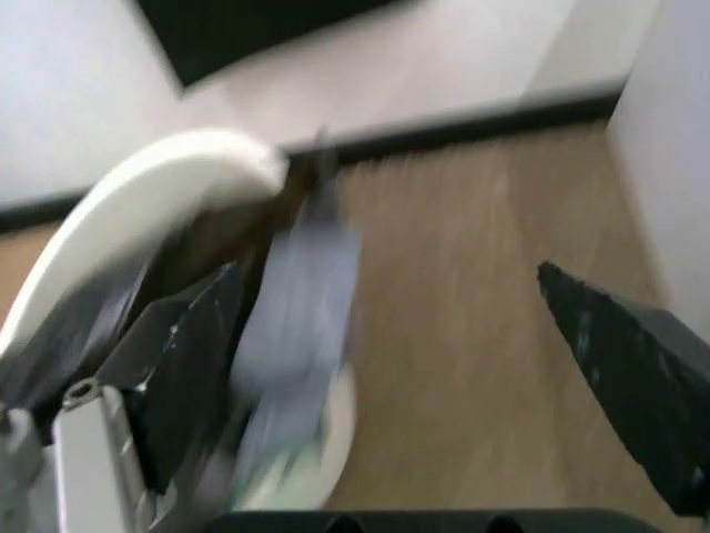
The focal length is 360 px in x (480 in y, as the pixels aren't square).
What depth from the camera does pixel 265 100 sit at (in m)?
0.524

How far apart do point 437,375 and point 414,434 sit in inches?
2.49

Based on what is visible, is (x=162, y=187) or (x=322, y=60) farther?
(x=322, y=60)

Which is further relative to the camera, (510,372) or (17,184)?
(17,184)

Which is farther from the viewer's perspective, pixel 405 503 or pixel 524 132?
pixel 524 132

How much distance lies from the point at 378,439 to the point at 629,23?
0.497 m

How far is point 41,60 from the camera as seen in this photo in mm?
470

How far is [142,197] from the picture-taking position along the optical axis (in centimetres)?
32.9

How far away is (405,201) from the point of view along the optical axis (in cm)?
56.2

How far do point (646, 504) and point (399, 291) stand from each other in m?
0.321

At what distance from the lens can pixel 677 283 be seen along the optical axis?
421mm

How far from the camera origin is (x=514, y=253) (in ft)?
1.631

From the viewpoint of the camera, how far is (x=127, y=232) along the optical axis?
13.15 inches

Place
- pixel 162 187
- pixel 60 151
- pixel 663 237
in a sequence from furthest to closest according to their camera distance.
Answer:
pixel 60 151, pixel 663 237, pixel 162 187

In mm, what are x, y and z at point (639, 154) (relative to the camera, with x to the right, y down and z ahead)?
(387, -118, 477)

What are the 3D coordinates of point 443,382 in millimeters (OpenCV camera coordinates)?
(117, 106, 459)

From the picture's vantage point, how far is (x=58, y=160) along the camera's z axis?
0.599m

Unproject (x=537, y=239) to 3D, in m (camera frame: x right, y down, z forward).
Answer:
(0.258, -0.034, 0.497)

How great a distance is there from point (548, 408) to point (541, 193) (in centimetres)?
23.1

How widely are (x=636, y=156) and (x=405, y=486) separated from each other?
17.82 inches

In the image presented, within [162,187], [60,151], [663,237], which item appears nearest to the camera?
[162,187]

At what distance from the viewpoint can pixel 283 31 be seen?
408 millimetres

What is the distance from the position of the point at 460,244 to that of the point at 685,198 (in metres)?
0.251
